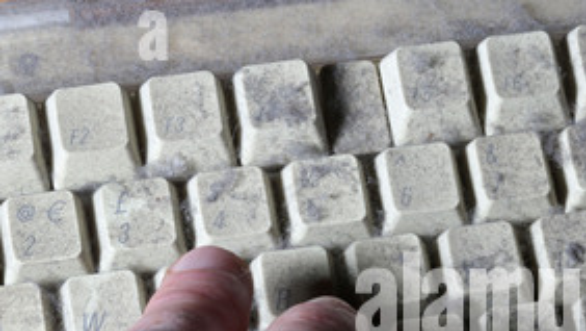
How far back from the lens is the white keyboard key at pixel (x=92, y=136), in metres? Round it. approximately 0.38 metres
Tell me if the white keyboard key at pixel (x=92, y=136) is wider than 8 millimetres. yes
